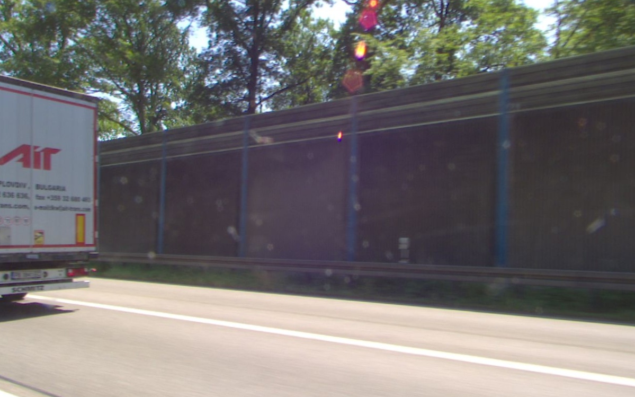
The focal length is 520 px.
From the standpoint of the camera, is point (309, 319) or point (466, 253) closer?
point (309, 319)

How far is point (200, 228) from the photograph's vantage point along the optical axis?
17.4 metres

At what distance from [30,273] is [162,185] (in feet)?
27.7

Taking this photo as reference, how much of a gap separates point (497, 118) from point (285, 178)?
626cm

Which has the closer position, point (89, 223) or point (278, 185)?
point (89, 223)

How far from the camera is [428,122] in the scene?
13.1 metres

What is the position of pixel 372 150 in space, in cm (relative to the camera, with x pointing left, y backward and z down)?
(-144, -1381, -122)

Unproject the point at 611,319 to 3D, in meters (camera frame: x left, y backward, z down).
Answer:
(-4.98, -8.78, 1.97)

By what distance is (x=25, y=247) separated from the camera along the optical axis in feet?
28.4

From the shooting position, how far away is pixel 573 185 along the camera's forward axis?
10942 millimetres

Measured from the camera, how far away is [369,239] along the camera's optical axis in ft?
44.9

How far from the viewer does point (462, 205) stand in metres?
12.3

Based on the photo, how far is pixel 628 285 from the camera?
9046 millimetres

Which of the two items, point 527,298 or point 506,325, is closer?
point 506,325

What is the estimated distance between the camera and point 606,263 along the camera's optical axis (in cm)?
1045

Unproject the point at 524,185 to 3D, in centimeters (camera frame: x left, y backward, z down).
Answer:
(-454, -1152, -28)

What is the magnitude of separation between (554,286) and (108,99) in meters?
9.16

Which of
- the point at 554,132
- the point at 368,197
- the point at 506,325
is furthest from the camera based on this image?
the point at 368,197

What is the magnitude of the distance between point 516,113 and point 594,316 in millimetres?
4746

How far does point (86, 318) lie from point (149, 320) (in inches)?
46.6

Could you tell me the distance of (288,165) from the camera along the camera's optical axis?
50.7 ft

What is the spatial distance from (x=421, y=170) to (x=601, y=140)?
394cm

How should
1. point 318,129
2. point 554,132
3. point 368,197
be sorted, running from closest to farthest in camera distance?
point 554,132 < point 368,197 < point 318,129
